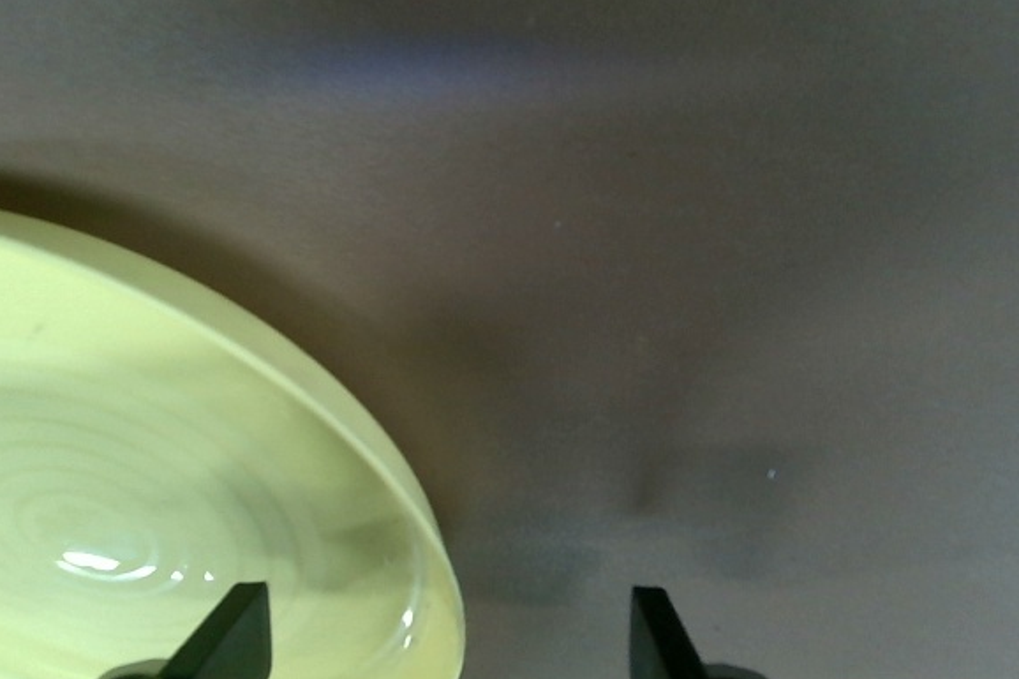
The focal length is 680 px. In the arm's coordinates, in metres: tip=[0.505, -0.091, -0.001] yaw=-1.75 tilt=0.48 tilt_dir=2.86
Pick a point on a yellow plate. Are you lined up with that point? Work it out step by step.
Yellow plate: at (129, 498)
Spot straight below the gripper: (456, 607)
Offset right in the picture ≈ -0.073 m
Offset up in the picture ≈ 0.031 m
Picture right, in the arm's axes = (cos(yaw), sin(yaw)) = (cos(-1.75), sin(-1.75)) = (-0.178, -0.984)
Picture up, in the arm's axes = (-sin(yaw), cos(yaw)) = (0.984, -0.178)
Move = offset right × picture right + offset up × picture up = -0.073 × (-0.178, -0.984) + 0.031 × (0.984, -0.178) = (0.043, 0.066) m
Target = tip + move = (0.505, -0.091) + (0.043, 0.066) = (0.548, -0.025) m
Distance to move = √(0.043² + 0.066²) = 0.079 m
Lined up (within 0.02 m)? 0.079 ≥ 0.02, so no
